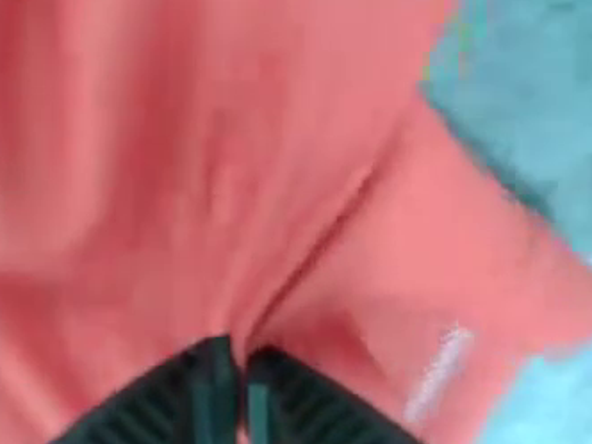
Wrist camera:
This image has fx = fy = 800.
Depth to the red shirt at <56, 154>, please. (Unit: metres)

0.138 metres

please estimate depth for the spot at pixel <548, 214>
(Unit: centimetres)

15.1 centimetres

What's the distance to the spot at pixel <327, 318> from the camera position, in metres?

0.141 metres

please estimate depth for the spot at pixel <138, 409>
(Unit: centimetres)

11.2 centimetres

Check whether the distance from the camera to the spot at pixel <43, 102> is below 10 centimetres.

no

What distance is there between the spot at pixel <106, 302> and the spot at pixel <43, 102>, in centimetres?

3.8 centimetres

